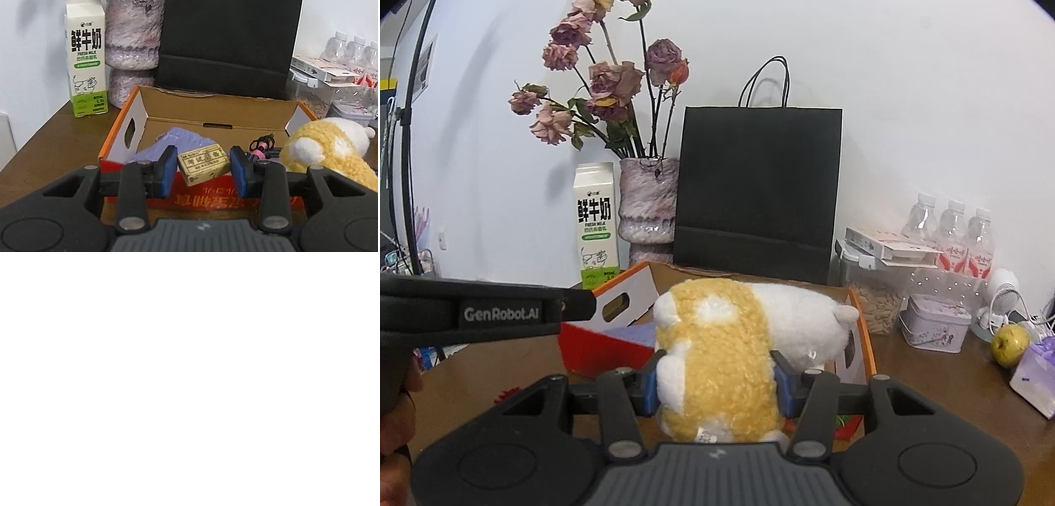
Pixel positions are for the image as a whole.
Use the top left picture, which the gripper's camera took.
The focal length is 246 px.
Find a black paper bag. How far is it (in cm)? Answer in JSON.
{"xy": [229, 30], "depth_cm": 44.5}
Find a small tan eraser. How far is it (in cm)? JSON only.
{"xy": [205, 162], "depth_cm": 14.7}
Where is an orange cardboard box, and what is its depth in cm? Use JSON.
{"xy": [154, 123], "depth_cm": 46.1}
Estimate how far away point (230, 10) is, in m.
0.432
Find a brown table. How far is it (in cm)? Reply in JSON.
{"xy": [52, 136], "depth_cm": 37.1}
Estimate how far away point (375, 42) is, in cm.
52.8
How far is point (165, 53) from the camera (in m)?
0.462
